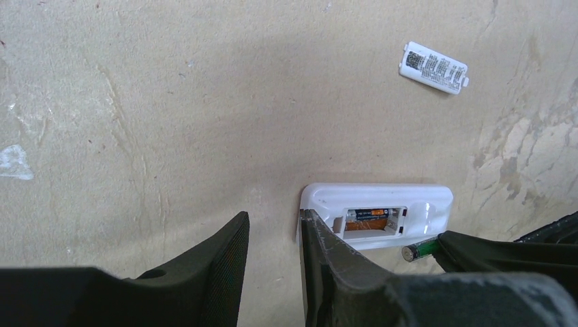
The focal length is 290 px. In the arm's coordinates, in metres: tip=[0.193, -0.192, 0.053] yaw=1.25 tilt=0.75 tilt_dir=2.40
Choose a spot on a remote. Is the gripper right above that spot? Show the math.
Remote: at (427, 202)
Going straight down, the gripper lands at: (255, 192)
Offset right in the image ≈ 0.127 m
Offset up in the image ≈ -0.014 m
Image right, in the arm's axes = (cos(yaw), sin(yaw)) = (cos(1.25), sin(1.25)) = (0.315, 0.949)
Image up, in the arm's axes = (-sin(yaw), cos(yaw)) = (-0.949, 0.315)
Move = offset right × image right + offset up × image up = 0.127 × (0.315, 0.949) + (-0.014) × (-0.949, 0.315) = (0.053, 0.116) m
Target = tip + move = (0.193, -0.192) + (0.053, 0.116) = (0.246, -0.076) m
Length of the move = √(0.053² + 0.116²) = 0.128 m
Lined up (within 0.02 m)? 0.128 ≥ 0.02, so no
